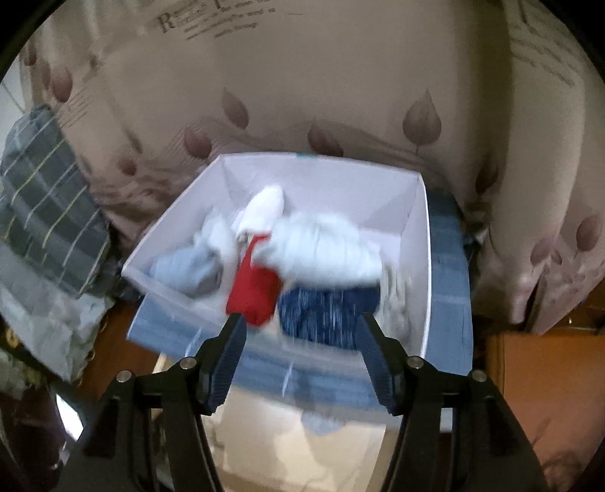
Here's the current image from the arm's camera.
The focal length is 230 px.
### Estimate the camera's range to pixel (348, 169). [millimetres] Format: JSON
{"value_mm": 280}

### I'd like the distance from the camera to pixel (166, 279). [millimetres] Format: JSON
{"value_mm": 220}

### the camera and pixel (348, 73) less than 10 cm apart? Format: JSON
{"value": false}

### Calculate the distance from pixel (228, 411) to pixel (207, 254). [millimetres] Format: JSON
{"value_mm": 278}

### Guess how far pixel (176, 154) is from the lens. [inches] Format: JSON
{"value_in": 16.8}

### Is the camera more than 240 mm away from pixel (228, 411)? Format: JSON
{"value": true}

